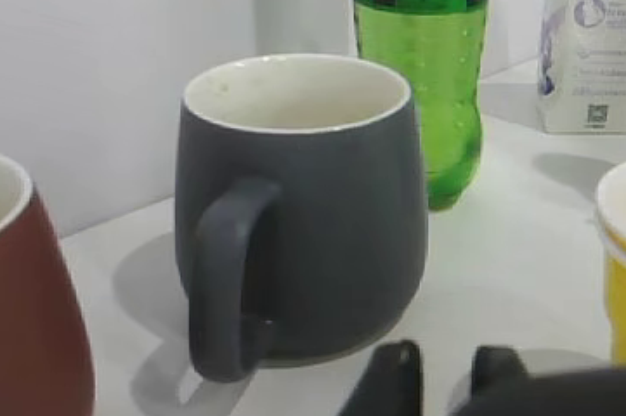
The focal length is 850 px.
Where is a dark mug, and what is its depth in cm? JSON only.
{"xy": [299, 193], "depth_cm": 26.2}
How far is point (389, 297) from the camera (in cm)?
29.3
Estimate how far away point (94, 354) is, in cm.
29.2
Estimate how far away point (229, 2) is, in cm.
39.9
